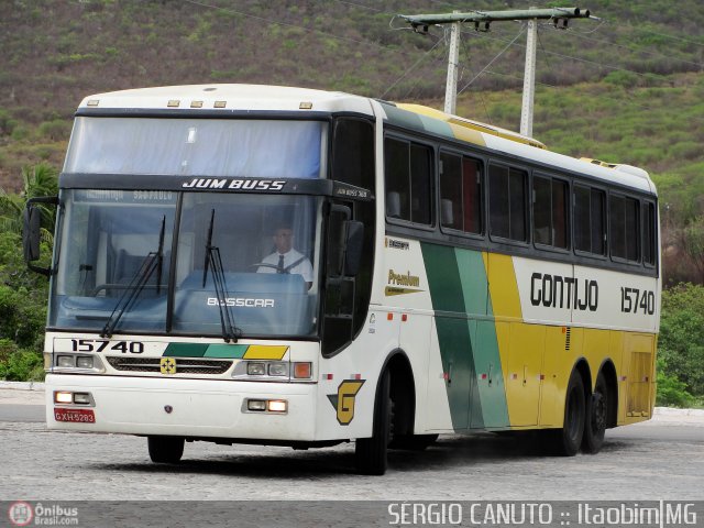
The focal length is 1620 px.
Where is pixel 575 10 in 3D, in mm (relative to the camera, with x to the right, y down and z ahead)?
(5357, -6067, 38688)

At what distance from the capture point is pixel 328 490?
12656mm

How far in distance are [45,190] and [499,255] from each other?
25.8 meters

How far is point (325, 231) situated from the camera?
13.2m

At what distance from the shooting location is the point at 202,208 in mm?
13336

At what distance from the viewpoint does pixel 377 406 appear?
1409 cm

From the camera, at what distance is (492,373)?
16.7 metres

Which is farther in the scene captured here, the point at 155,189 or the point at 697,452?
the point at 697,452

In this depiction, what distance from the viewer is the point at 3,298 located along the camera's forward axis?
34.9m

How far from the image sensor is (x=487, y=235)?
16531 mm

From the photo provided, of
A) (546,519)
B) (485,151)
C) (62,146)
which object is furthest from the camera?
(62,146)

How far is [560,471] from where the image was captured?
16.1 m

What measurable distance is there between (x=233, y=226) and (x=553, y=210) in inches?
242

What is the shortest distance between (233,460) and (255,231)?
3279 mm

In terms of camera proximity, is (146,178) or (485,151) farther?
(485,151)

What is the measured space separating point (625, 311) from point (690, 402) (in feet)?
49.9

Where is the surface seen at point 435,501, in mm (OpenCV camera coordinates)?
(618, 1763, 12023)

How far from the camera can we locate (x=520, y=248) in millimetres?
17406

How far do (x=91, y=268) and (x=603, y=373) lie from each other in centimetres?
871

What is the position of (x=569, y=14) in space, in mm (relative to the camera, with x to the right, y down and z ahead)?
(5358, -6145, 39875)

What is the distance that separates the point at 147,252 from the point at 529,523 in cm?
421

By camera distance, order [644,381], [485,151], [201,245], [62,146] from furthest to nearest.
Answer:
[62,146] > [644,381] > [485,151] > [201,245]

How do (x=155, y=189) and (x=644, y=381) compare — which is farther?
(x=644, y=381)
